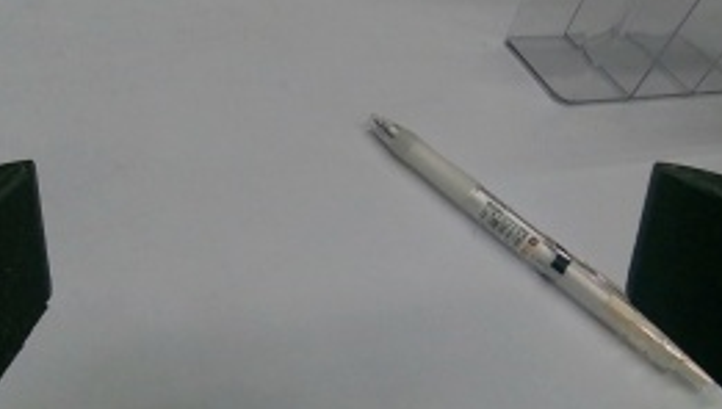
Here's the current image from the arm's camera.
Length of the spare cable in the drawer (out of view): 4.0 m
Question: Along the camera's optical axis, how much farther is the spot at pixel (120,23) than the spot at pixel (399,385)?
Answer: The offset in depth of the spot at pixel (120,23) relative to the spot at pixel (399,385) is 3.6in.

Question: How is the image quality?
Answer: The image is rather dim and slightly soft and grainy.

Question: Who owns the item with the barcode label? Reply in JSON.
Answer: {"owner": null, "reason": "can't tell from the photo"}

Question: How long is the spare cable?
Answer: 4.0 m

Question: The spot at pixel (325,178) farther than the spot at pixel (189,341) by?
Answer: Compared with the spot at pixel (189,341), the spot at pixel (325,178) is farther from the lens by 2.3in.

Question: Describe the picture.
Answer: A pale, translucent pen lies diagonally on a white surface between two dark gripper fingers, with part of a clear plastic container at the top right.

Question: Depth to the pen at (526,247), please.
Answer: The distance from the camera to the pen at (526,247) is 8.8in.

